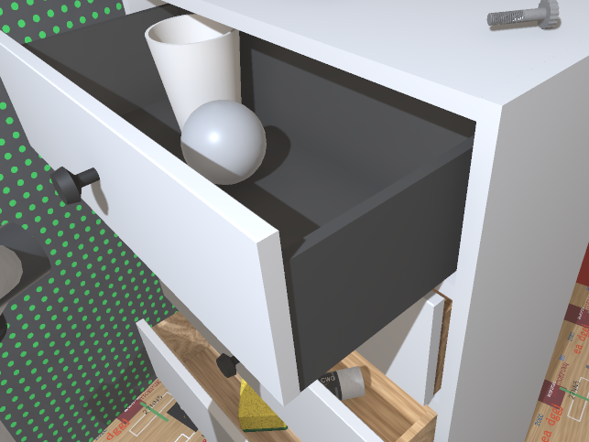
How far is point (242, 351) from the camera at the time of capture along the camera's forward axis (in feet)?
1.059

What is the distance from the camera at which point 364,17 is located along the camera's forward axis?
399mm

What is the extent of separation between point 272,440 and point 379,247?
53.0 centimetres

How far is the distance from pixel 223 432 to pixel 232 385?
0.575ft

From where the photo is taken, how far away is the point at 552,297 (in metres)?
0.491

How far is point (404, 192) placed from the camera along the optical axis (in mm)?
295

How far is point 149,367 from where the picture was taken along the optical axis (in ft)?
4.587

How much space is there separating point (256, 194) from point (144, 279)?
34.81 inches

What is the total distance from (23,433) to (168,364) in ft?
2.006

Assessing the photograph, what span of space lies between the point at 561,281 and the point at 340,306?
28.4cm

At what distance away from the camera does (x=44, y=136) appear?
0.496m

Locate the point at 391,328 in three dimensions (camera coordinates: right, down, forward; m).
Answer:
(0.078, 0.086, 0.438)

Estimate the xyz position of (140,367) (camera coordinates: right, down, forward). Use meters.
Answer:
(-0.378, 0.360, 1.369)

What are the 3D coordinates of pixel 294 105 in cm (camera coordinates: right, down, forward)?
(0.0, -10.6, 50.7)

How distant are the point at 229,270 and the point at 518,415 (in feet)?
1.558

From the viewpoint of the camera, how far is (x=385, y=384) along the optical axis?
636 millimetres

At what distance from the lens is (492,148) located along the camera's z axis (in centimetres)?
29.4

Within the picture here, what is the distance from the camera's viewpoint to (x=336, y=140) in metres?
0.480
